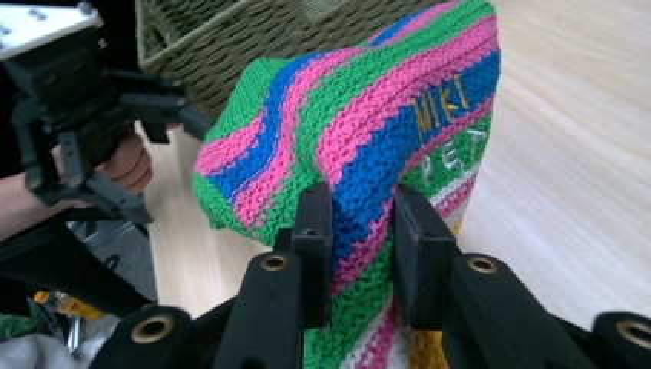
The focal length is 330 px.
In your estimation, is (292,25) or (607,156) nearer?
(607,156)

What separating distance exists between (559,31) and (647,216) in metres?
0.183

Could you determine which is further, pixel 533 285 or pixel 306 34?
pixel 306 34

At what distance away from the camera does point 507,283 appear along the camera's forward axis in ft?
0.194

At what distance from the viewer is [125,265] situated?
48.66 inches

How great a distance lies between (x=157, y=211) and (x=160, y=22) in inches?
9.72

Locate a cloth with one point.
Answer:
(361, 131)

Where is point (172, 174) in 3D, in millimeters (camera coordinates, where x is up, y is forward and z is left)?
(11, 385, 176)

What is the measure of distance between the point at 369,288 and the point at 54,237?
0.494m

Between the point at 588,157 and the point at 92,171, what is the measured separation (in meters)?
0.337

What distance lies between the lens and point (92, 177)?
0.208m

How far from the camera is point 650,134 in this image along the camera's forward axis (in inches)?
8.85

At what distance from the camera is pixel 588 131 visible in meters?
0.241

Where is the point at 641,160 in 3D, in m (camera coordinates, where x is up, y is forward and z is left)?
(0.016, 0.218, -0.208)

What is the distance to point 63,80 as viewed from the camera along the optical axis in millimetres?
225

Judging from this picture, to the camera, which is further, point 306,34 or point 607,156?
point 306,34

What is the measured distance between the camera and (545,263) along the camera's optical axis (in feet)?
0.680

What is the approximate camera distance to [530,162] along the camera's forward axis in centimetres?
24.4
